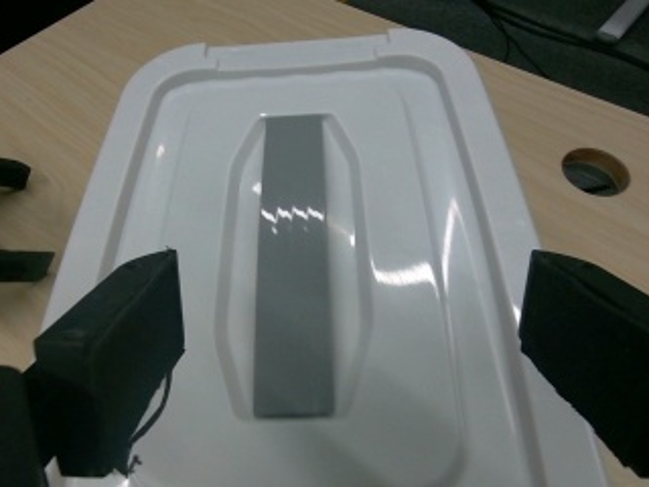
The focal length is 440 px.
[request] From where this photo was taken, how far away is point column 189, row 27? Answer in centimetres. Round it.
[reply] Estimated at 47 centimetres.
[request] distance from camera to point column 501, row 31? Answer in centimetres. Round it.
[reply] The camera is 149 centimetres from point column 501, row 31.
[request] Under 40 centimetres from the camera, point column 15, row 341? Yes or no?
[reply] Yes
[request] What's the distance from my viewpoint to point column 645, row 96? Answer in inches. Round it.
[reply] Its depth is about 52 inches.
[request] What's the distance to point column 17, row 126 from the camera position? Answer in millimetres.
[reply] About 392 millimetres.
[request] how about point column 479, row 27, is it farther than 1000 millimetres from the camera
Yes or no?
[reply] Yes
